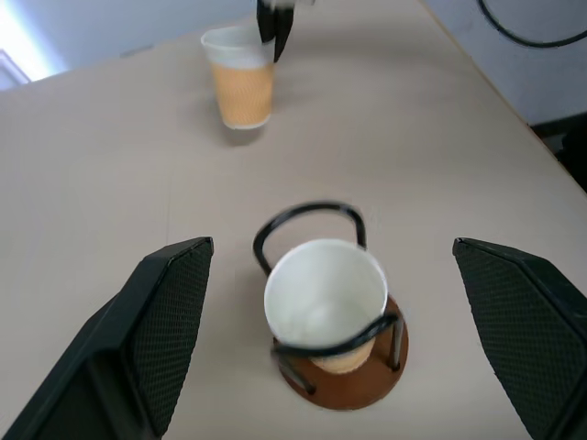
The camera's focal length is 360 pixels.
Is the spot at x=162, y=311 at less than 10 cm from the camera?
Options: Yes | No
Yes
For this image, determine the depth of the spot at x=503, y=272.
Options: 4.5 cm | 8.0 cm
8.0 cm
camera-to-spot at x=289, y=117 minus camera-to-spot at x=358, y=396?
Options: 5.2 cm | 18.7 cm | 9.8 cm | 35.7 cm
18.7 cm
Ranking the spot at x=489, y=313 and the spot at x=567, y=402 by distance from the camera, which comes out farther?
Options: the spot at x=489, y=313 | the spot at x=567, y=402
the spot at x=489, y=313
What's the length of the vector from the spot at x=162, y=311 to the spot at x=489, y=313?
Options: 15.5 cm | 10.7 cm | 7.5 cm
7.5 cm
how far away is the spot at x=358, y=396 from the spot at x=567, y=402
Options: 14.5 cm | 21.3 cm
21.3 cm
